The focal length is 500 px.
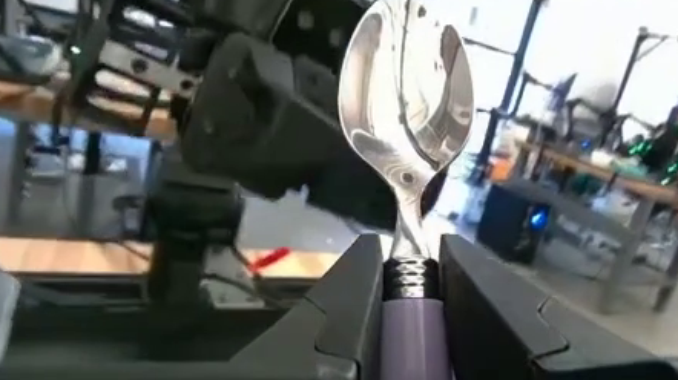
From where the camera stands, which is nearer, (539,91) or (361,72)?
(361,72)

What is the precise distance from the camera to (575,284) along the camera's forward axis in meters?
3.159

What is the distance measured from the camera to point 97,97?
219 mm

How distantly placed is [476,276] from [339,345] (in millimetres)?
30

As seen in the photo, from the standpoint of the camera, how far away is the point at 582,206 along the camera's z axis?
3.257 meters

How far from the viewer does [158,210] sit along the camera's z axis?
0.457 meters

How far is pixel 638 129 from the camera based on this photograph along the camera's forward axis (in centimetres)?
342.9

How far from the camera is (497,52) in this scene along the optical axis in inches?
192.35

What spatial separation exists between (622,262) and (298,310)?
3376 mm

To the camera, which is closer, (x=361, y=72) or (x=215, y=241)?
(x=361, y=72)

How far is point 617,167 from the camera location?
3.084 m

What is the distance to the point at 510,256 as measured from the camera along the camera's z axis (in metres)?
3.369

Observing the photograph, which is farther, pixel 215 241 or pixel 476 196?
pixel 476 196

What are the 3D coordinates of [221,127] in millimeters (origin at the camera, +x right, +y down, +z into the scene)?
(-48, -26, 211)

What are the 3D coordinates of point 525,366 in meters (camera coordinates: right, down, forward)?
(0.023, 0.022, 0.060)

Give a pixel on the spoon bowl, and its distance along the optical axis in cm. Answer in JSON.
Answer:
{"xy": [407, 69], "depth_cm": 10.8}

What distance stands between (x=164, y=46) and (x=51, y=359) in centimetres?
31.2

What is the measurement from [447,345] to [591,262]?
12.291 ft
